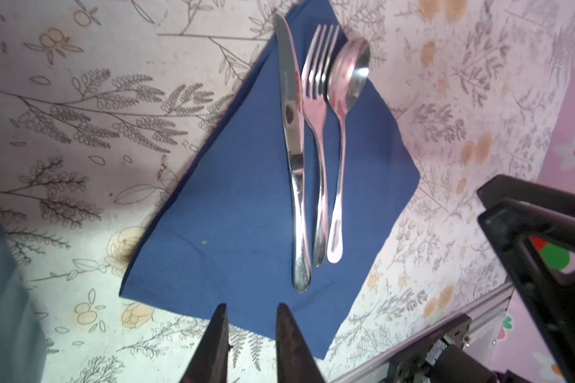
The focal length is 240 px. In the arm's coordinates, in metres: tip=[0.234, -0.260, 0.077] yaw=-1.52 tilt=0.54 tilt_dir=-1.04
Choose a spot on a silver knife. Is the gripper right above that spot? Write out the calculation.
Silver knife: pixel (290, 93)
Spot straight below the gripper: (203, 245)
Gap right in the image: about 0.060 m
Gap up in the image: about 0.087 m
Image right, in the arm's axes = (cos(yaw), sin(yaw)) = (cos(-1.52), sin(-1.52)) = (0.051, -0.999)
Image up, in the arm's axes = (-sin(yaw), cos(yaw)) = (0.999, 0.051)
Move = gap right * image right + gap up * image up = 0.060 * (0.051, -0.999) + 0.087 * (0.999, 0.051) = (0.090, -0.056) m
Goal = tip + move = (0.234, -0.260) + (0.090, -0.056) = (0.324, -0.316) m
Distance to move = sqrt(0.090^2 + (-0.056)^2) = 0.106 m
Lined up (within 0.02 m)? 0.106 >= 0.02, so no
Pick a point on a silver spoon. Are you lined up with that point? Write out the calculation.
Silver spoon: pixel (350, 66)
Spot straight below the gripper: (203, 245)
Gap right in the image: about 0.097 m
Gap up in the image: about 0.103 m
Image right, in the arm's axes = (cos(yaw), sin(yaw)) = (cos(-1.52), sin(-1.52)) = (0.051, -0.999)
Image up, in the arm's axes = (-sin(yaw), cos(yaw)) = (0.999, 0.051)
Move = gap right * image right + gap up * image up = 0.097 * (0.051, -0.999) + 0.103 * (0.999, 0.051) = (0.108, -0.092) m
Goal = tip + move = (0.234, -0.260) + (0.108, -0.092) = (0.342, -0.352) m
Distance to move = sqrt(0.108^2 + (-0.092)^2) = 0.142 m
Lined up (within 0.02 m)? 0.142 >= 0.02, so no
